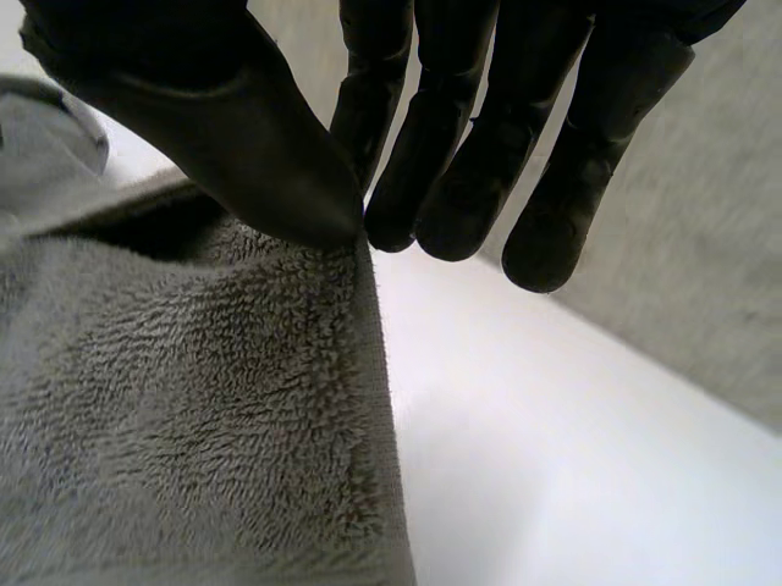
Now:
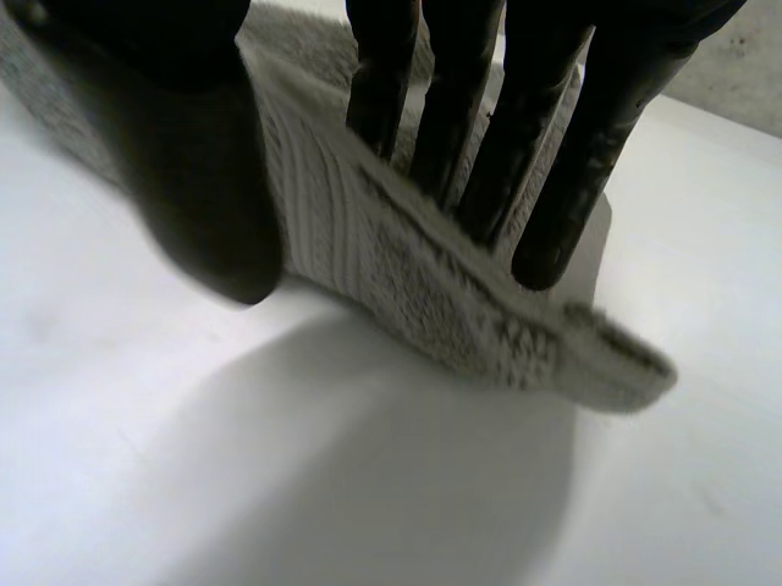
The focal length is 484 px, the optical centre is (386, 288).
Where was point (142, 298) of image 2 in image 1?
out of view
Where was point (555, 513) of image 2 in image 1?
out of view
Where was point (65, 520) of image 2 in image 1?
out of view
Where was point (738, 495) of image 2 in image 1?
out of view
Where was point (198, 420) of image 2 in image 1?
out of view
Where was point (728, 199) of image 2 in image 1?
[530, 435]
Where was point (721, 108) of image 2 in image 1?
[570, 303]
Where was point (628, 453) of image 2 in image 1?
out of view
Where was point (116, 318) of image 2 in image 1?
out of view
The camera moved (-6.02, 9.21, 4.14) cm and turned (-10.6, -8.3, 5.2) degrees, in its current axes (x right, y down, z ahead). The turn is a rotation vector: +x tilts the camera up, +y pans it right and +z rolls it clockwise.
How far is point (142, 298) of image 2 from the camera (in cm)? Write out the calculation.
In image 1: out of view, so can't triangulate
Depth: about 14.7 cm
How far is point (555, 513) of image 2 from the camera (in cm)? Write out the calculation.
In image 1: out of view, so can't triangulate
Depth: about 12.5 cm
